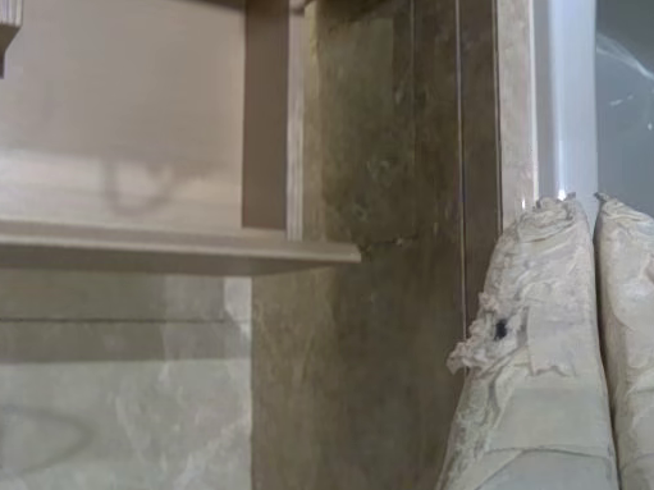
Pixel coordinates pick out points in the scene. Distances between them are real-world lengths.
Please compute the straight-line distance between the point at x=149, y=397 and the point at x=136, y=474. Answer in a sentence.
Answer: A straight line from the point at x=149, y=397 to the point at x=136, y=474 would be 8.8cm long.
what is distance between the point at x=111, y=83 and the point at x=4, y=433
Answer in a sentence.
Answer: Measured in 3D, the distance from the point at x=111, y=83 to the point at x=4, y=433 is 39.4cm.
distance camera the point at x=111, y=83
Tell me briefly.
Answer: The point at x=111, y=83 sits 82.4cm from the camera.
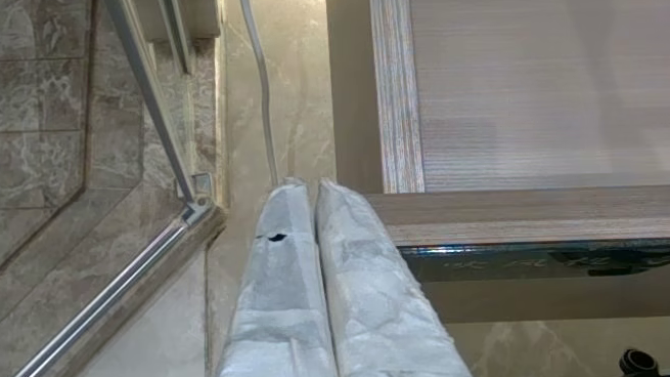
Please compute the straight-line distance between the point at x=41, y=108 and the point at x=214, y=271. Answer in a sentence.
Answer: A straight line from the point at x=41, y=108 to the point at x=214, y=271 would be 20.2cm long.
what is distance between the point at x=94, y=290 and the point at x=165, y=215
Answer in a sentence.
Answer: Measured in 3D, the distance from the point at x=94, y=290 to the point at x=165, y=215 is 7.8cm.
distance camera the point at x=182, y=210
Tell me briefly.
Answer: The point at x=182, y=210 sits 50.9cm from the camera.
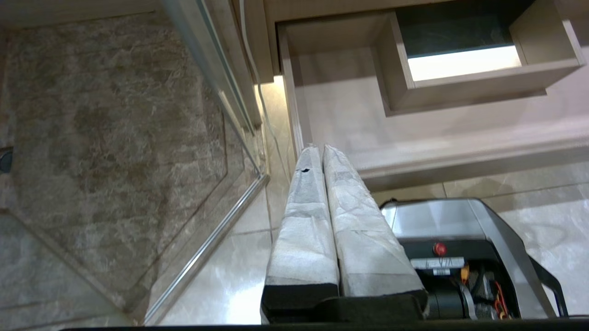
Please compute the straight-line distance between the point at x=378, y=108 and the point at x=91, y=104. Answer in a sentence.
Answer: A straight line from the point at x=378, y=108 to the point at x=91, y=104 would be 81.2cm long.
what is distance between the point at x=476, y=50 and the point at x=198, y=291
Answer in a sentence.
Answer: Measured in 3D, the distance from the point at x=476, y=50 to the point at x=198, y=291 is 89.6cm.
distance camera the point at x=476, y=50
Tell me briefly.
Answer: The point at x=476, y=50 sits 70.8cm from the camera.
